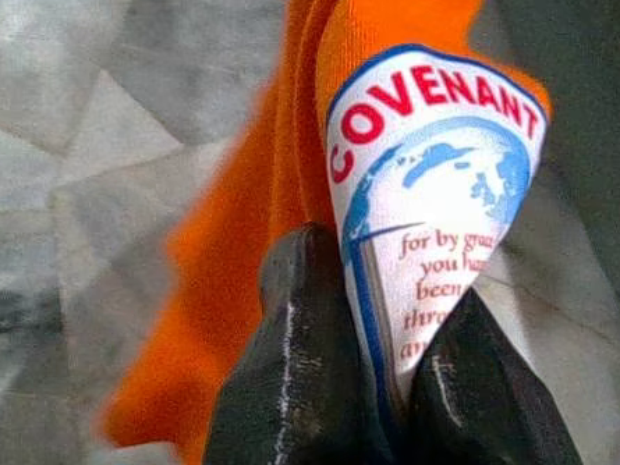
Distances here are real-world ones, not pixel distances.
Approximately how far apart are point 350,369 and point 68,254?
69.9 centimetres

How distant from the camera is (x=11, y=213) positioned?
2.313 ft

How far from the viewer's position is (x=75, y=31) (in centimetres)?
82.7

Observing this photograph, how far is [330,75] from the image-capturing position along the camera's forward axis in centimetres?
8.5

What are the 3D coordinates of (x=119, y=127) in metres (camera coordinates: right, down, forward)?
(-0.260, -0.143, 0.774)

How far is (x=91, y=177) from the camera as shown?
2.423ft

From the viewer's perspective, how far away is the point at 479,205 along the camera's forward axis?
2.61 inches

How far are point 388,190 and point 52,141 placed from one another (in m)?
0.779

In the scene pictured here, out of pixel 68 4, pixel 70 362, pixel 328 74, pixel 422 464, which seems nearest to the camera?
pixel 422 464

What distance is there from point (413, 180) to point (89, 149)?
2.491ft

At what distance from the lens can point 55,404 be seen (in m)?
0.626

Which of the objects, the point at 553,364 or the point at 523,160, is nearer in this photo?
the point at 523,160

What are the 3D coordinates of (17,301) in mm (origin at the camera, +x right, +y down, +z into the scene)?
(-343, 81, 663)

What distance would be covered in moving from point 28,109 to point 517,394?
836mm

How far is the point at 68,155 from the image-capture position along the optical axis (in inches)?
29.44

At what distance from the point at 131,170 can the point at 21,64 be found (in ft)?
0.762

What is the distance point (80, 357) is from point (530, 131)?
66.4 centimetres

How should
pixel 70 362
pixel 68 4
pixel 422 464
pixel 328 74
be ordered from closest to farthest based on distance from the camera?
pixel 422 464 → pixel 328 74 → pixel 70 362 → pixel 68 4

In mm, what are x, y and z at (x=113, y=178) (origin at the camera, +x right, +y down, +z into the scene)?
(-257, -70, 741)

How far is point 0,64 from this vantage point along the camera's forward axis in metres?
0.792

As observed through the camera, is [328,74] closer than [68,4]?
Yes

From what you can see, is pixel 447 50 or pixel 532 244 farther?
pixel 532 244

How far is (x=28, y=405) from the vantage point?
24.49 inches
